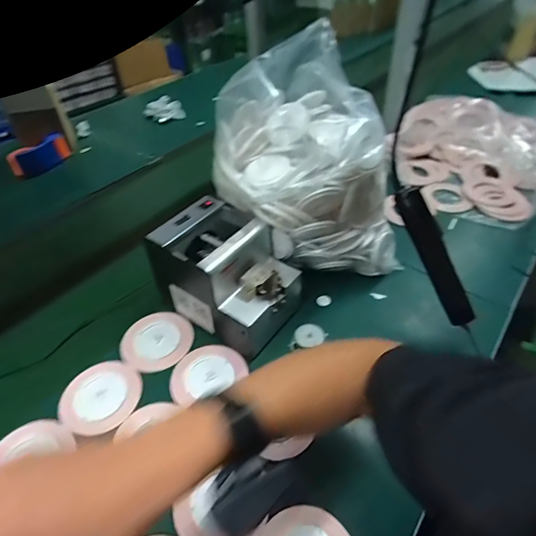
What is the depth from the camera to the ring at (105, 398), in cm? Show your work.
Edges: (69, 430), (132, 367)
Physical size across the view ≈ 11.6 cm
Size in the image = √((132 − 69)² + (430 − 367)²) = 89 px
Focal length ≈ 380 px
Distance = focal length × physical size / size in the image = 380 × 11.6 / 89 = 49.5 cm
